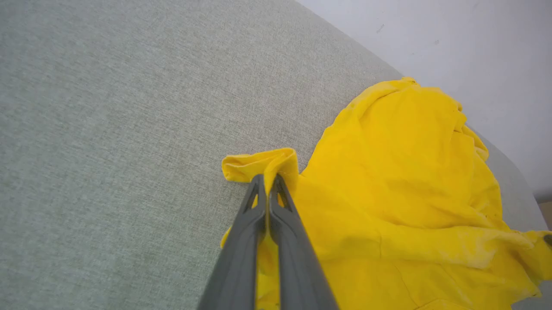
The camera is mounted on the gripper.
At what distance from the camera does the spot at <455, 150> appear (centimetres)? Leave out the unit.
24.5
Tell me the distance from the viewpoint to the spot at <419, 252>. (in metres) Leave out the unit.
0.166
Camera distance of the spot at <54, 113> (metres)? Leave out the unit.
0.124
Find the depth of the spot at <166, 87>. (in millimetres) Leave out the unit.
156
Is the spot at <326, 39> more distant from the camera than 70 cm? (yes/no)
no
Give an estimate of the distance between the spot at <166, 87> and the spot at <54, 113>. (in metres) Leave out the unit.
0.067
